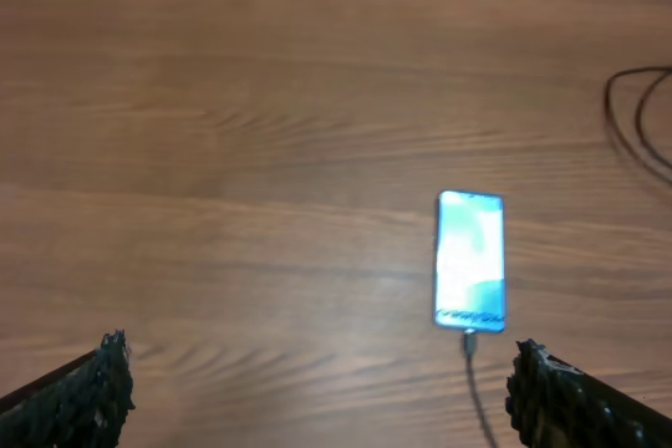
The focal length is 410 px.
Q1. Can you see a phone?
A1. yes

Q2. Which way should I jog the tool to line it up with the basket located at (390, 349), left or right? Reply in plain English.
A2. I can't tell, because I don't see any basket.

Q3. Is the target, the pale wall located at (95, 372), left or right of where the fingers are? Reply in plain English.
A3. I don't see the pale wall anywhere in the frame.

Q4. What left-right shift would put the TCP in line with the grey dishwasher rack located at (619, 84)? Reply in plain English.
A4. I don't see the grey dishwasher rack anywhere in the frame.

